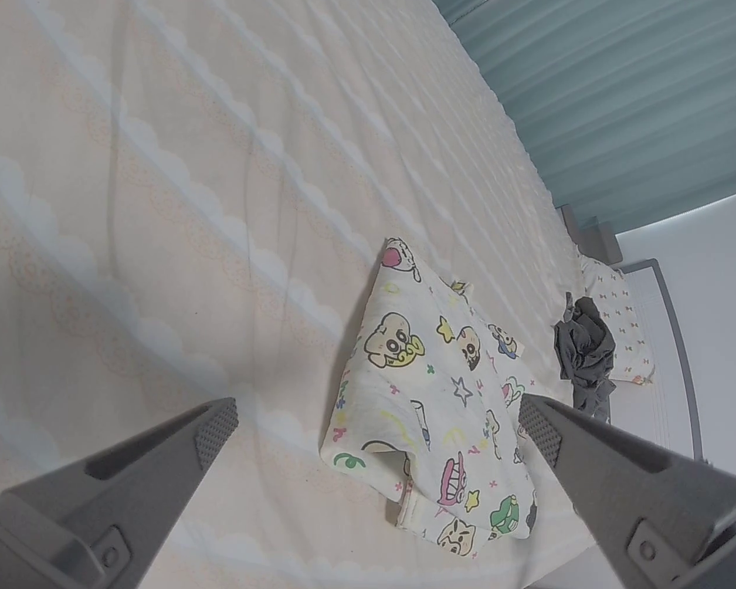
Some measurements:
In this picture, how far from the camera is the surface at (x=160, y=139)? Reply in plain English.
The surface at (x=160, y=139) is at a depth of 14.8 cm.
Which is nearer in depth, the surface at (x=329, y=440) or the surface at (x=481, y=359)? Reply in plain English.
Checking the surface at (x=329, y=440) against the surface at (x=481, y=359), the one with less depth is the surface at (x=329, y=440).
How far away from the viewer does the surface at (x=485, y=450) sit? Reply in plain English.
The scene depth at the surface at (x=485, y=450) is 25.0 cm.
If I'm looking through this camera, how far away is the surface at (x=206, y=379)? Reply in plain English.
The surface at (x=206, y=379) sits 14.9 cm from the camera.
